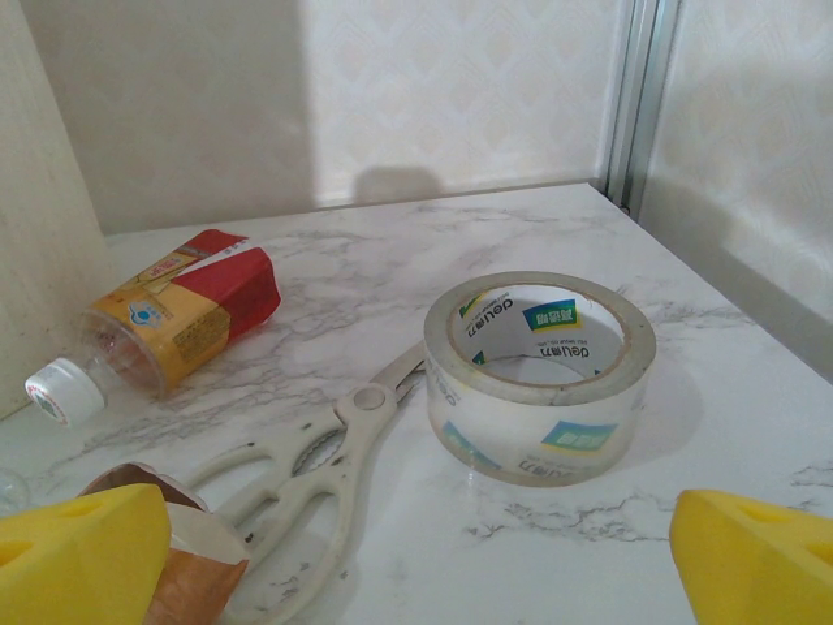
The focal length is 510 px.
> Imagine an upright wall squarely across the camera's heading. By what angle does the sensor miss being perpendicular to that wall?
56°
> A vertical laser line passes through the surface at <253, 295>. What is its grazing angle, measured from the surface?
3°
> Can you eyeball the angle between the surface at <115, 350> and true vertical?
9°
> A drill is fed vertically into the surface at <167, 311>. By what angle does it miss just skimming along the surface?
46°
